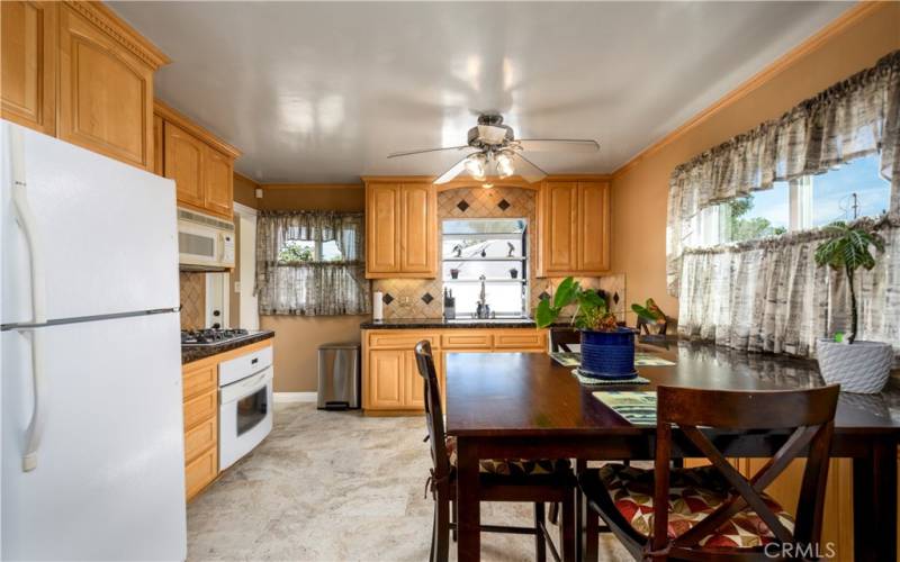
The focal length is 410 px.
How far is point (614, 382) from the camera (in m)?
1.593
